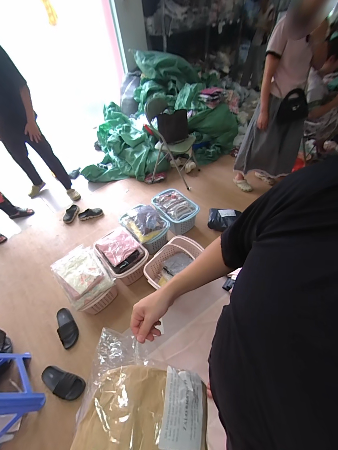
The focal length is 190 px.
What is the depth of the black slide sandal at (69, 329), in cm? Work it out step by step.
Edges: (59, 309), (73, 346)
True span ≈ 27.6 cm
Apparent span = sqrt((73 - 59)^2 + (346 - 309)^2) = 40 px
Distance = focal length * true span / apparent span = 190 * 27.6 / 40 = 131.1 cm
